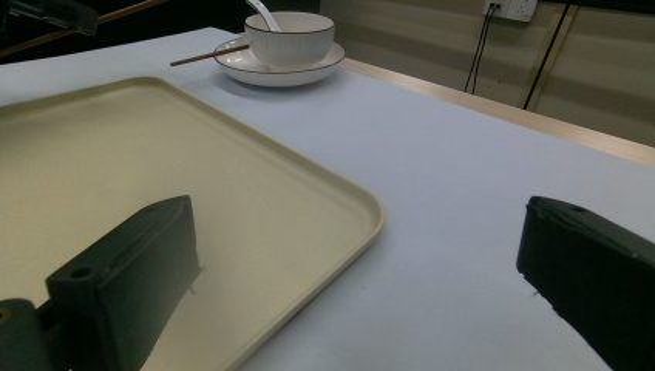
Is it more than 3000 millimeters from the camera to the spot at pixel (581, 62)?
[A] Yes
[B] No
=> B
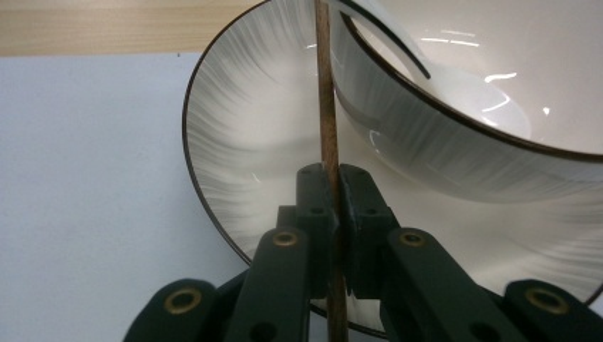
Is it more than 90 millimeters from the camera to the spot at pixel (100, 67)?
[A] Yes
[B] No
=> A
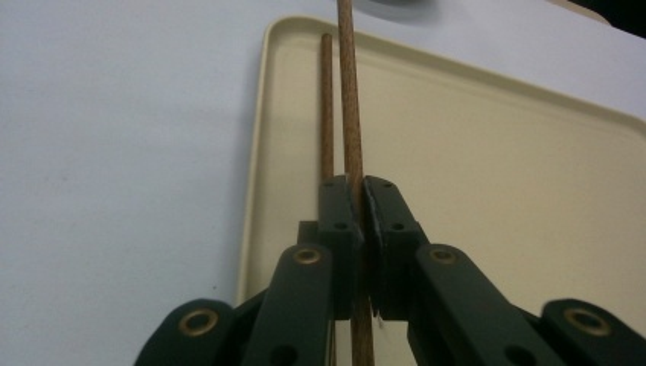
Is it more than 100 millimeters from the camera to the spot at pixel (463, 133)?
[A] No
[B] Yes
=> B
